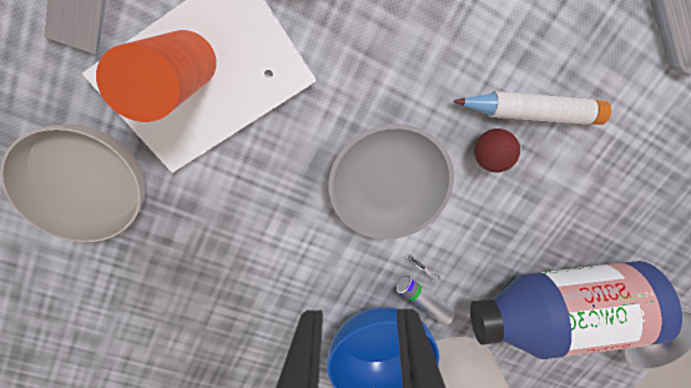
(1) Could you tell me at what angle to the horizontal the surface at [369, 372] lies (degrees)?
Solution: around 52 degrees
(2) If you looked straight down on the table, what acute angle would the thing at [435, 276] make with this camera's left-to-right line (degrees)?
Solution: around 42 degrees
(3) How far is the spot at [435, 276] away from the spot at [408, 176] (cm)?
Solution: around 9cm
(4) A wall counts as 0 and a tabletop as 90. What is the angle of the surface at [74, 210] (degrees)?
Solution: around 90 degrees
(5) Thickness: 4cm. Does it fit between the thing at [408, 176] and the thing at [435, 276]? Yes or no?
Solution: no
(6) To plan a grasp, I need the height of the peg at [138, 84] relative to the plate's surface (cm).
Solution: around 7cm
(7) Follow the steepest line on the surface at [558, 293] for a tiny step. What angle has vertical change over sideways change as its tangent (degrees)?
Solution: around 70 degrees
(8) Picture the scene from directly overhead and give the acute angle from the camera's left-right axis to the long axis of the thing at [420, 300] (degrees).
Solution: around 42 degrees
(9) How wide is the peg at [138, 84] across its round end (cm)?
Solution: around 3cm
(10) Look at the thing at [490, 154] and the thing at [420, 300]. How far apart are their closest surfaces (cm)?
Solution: around 10cm
